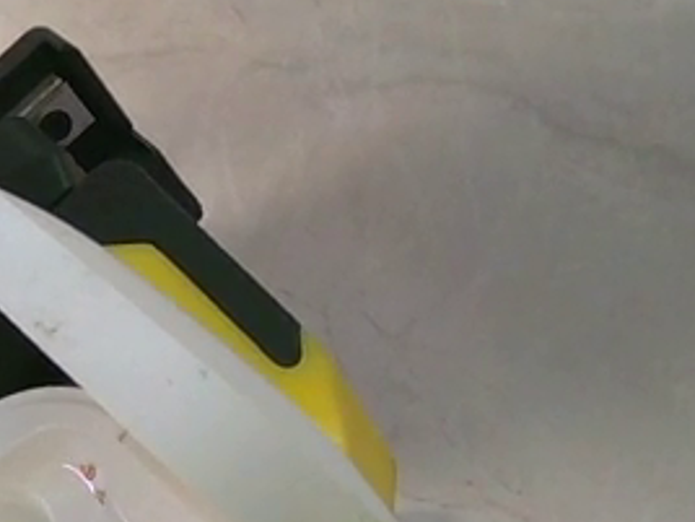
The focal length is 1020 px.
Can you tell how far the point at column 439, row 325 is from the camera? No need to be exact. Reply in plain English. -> From the viewpoint of this photo, the point at column 439, row 325 is 16 inches away.
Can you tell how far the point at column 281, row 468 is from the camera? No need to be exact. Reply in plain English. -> From the viewpoint of this photo, the point at column 281, row 468 is 3 inches away.
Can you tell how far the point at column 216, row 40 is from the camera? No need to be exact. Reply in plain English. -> From the viewpoint of this photo, the point at column 216, row 40 is 21 inches away.
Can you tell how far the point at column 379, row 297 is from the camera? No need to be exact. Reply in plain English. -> From the viewpoint of this photo, the point at column 379, row 297 is 16 inches away.
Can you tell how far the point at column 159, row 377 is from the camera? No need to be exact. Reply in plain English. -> From the viewpoint of this photo, the point at column 159, row 377 is 3 inches away.
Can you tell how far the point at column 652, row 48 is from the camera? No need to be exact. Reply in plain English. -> From the viewpoint of this photo, the point at column 652, row 48 is 17 inches away.
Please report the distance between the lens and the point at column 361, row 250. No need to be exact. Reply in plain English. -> The point at column 361, row 250 sits 17 inches from the camera.
